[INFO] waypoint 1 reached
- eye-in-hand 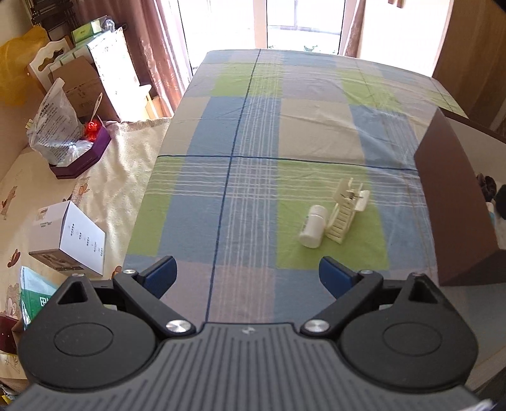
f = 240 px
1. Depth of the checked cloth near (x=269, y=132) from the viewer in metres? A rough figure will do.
0.39
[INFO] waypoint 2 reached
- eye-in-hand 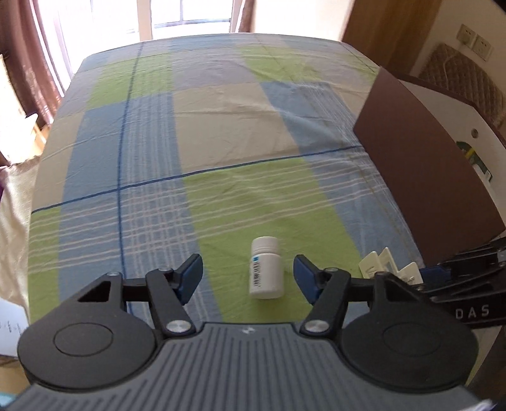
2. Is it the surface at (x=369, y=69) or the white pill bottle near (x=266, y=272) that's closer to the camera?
white pill bottle near (x=266, y=272)
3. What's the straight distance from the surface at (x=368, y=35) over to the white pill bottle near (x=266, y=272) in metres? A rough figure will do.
0.87
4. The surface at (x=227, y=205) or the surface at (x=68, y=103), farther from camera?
surface at (x=68, y=103)
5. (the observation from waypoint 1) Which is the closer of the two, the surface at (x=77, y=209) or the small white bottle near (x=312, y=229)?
small white bottle near (x=312, y=229)
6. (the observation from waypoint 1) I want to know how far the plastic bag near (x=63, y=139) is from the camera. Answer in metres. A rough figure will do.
0.73
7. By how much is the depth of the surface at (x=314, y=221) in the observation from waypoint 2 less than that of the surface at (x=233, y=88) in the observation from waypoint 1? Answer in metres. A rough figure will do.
0.24
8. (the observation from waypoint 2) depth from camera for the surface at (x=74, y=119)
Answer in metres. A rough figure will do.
0.27
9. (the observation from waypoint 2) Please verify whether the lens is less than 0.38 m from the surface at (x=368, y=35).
no
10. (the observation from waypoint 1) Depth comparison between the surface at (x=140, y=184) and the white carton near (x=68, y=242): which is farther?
surface at (x=140, y=184)
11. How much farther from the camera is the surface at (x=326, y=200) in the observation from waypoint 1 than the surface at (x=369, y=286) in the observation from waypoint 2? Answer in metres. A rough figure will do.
0.23
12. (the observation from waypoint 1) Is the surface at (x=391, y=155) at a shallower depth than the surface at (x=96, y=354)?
no
